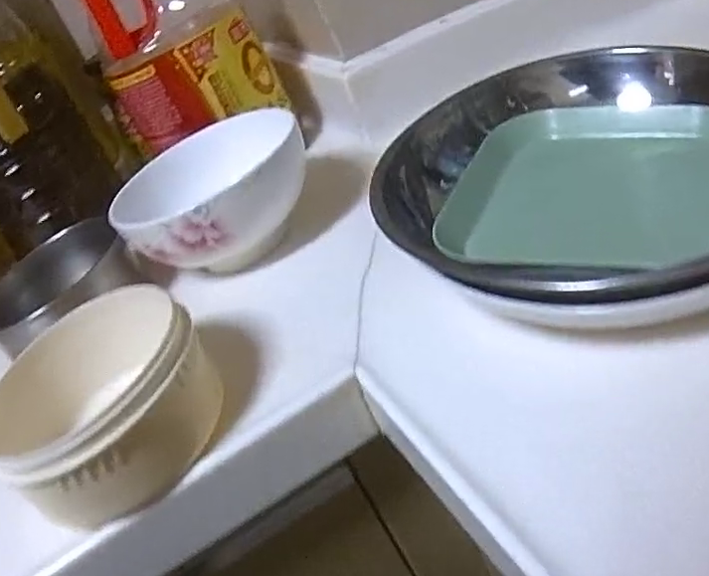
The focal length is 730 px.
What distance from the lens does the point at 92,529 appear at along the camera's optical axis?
304mm

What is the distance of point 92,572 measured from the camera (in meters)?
0.302

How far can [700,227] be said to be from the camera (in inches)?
11.44

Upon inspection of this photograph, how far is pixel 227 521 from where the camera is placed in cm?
32.3

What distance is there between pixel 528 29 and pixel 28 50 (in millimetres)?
383

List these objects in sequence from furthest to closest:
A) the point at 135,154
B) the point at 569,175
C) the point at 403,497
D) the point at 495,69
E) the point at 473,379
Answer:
the point at 135,154 → the point at 495,69 → the point at 403,497 → the point at 569,175 → the point at 473,379

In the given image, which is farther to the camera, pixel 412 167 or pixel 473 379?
pixel 412 167

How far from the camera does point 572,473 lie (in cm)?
23.7

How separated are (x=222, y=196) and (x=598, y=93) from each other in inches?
8.18

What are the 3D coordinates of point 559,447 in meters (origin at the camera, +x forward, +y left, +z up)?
(0.248, -0.072, -0.054)

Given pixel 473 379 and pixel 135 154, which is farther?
pixel 135 154

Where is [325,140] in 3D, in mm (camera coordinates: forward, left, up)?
(553, 21, 111)

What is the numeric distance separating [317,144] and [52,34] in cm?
29.1

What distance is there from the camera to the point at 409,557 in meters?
0.417

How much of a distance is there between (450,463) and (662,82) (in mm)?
236

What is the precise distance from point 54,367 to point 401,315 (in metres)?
0.183

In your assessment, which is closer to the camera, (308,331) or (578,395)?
(578,395)

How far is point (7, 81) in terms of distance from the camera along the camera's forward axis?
0.510 m

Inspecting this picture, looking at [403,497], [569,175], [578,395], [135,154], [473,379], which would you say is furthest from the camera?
[135,154]

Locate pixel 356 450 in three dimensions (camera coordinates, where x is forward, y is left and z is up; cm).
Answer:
(33.9, -0.1, -7.5)

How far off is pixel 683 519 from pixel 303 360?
0.191m

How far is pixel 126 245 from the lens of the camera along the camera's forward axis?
0.453m

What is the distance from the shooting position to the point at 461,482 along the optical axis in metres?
0.252
